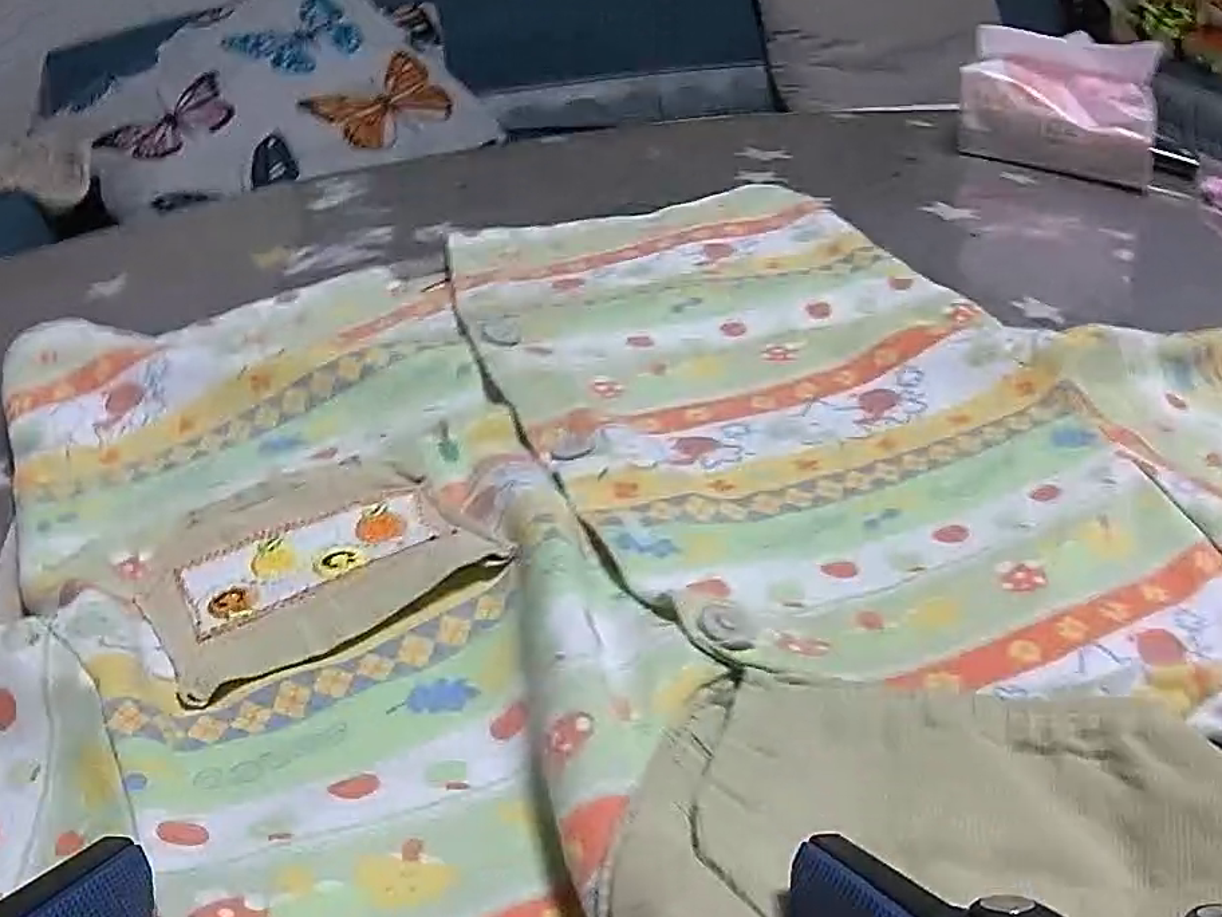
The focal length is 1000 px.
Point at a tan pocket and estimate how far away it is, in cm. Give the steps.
Pixel: (276, 575)
Endpoints: (154, 626), (438, 510)
Span in pixels = √((438 − 154)² + (626 − 510)²) = 307 px
Real span ≈ 7.9 cm
Depth = focal length × real span / span in pixels = 1000 × 7.9 / 307 = 25.7 cm
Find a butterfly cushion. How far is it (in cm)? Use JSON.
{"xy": [299, 79], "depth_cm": 139.6}
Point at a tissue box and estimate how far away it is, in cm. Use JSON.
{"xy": [1051, 103], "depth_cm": 45.3}
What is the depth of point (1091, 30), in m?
1.756
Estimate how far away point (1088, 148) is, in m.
0.449
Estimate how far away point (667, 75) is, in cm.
174.6
